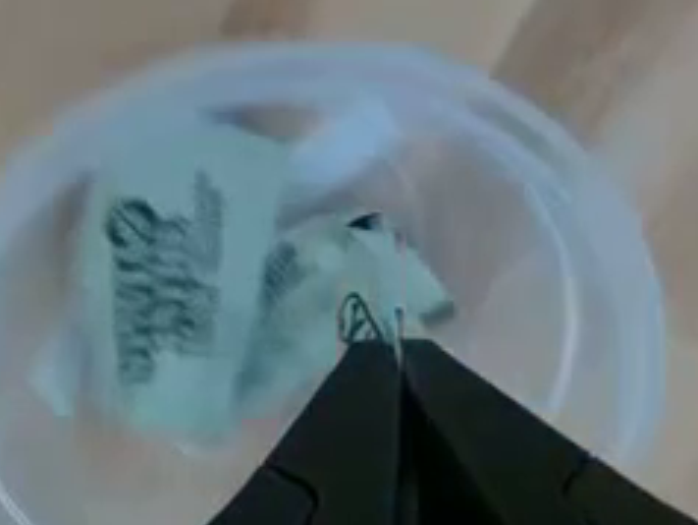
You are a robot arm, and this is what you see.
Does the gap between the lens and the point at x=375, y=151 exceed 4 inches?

Yes

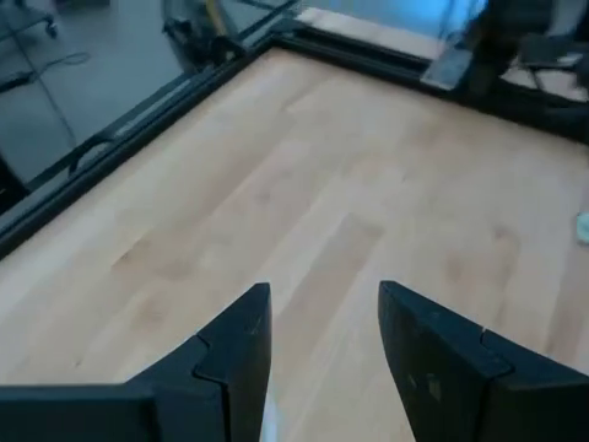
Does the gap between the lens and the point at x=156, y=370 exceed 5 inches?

No

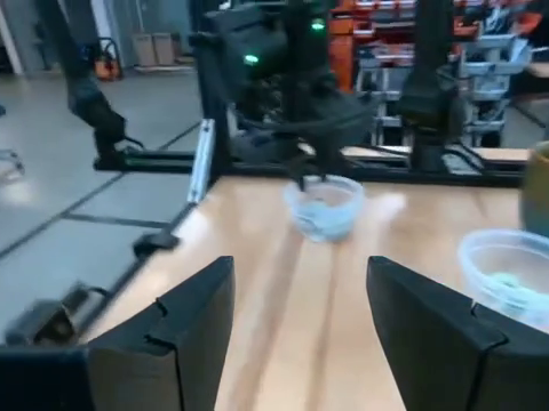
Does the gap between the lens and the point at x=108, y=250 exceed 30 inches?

Yes

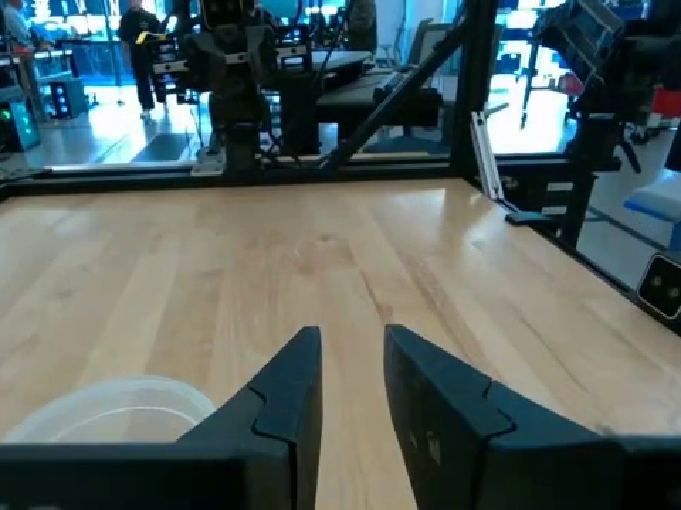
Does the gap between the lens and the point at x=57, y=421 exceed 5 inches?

Yes

